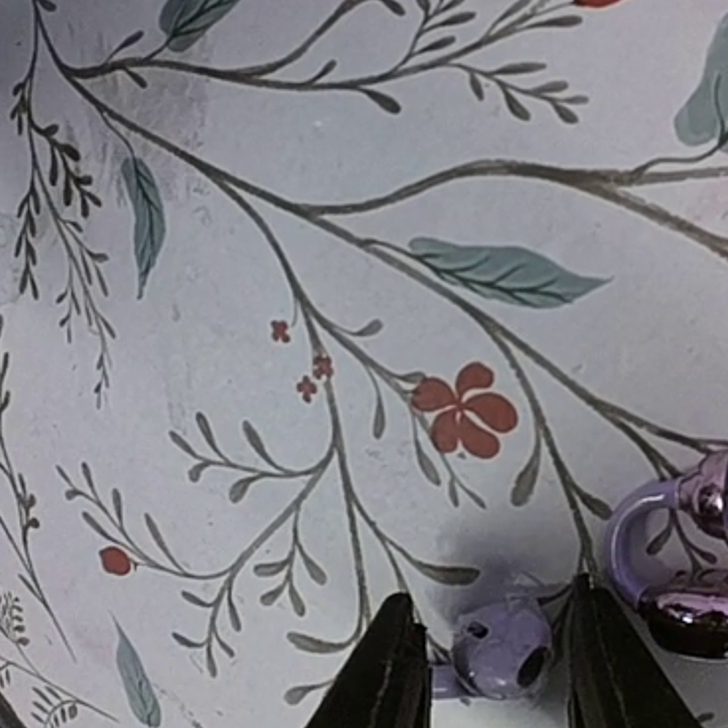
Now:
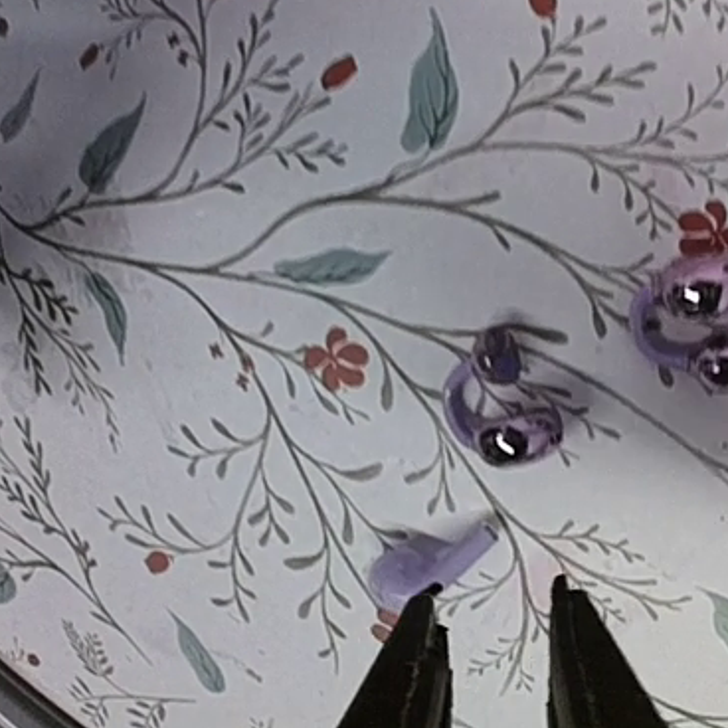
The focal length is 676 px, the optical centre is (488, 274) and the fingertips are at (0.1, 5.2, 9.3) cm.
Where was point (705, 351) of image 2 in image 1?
out of view
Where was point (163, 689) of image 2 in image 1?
[82, 690]
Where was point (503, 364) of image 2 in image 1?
out of view
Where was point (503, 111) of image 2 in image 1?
out of view
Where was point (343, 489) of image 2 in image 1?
[407, 582]
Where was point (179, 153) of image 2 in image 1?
[314, 27]
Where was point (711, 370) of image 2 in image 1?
out of view
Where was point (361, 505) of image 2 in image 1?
[426, 611]
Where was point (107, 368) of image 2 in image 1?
[118, 296]
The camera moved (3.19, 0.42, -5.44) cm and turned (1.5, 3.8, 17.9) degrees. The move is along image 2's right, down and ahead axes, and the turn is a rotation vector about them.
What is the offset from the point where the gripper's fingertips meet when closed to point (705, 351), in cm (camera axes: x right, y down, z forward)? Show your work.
Match in image 1: out of view, so can't triangulate
Depth by eye ≈ 13.0 cm
Right of the camera = (x − centre x) × depth ÷ focal length = (705 − 488) × 13.0 ÷ 676 = 4.2 cm
Down from the camera = (y − centre y) × depth ÷ focal length = (351 − 274) × 13.0 ÷ 676 = 1.5 cm
Offset = (right, down, depth) − fingertips = (4.2, 1.5, 13.0) − (0.1, 5.2, 9.3) = (4.1, -3.7, 3.7) cm
Would the fingertips close on that exact spot? no
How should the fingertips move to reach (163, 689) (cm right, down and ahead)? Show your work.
Match in image 1: (82, 690)
Lens distortion: too large to triangulate
Depth by eye ≈ 17.6 cm
Right of the camera ≈ -10.7 cm
Down from the camera ≈ 13.7 cm
Offset = (right, down, depth) − fingertips = (-10.7, 13.7, 17.6) − (0.1, 5.2, 9.3) = (-10.8, 8.5, 8.3) cm
Would the fingertips close on that exact spot? no
